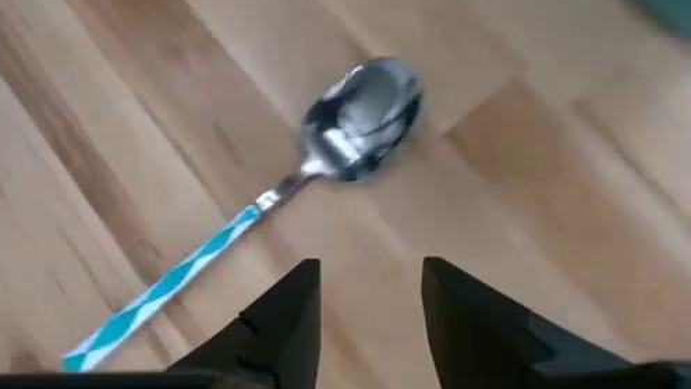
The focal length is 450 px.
Input: The blue-and-white striped handle at pixel (180, 275) further away than the surface at (17, 382)?
Output: yes
Input: Report the depth value at the surface at (652, 265).
Output: roughly 0.169 m
Input: Range to the surface at (251, 124)?
Output: roughly 0.190 m
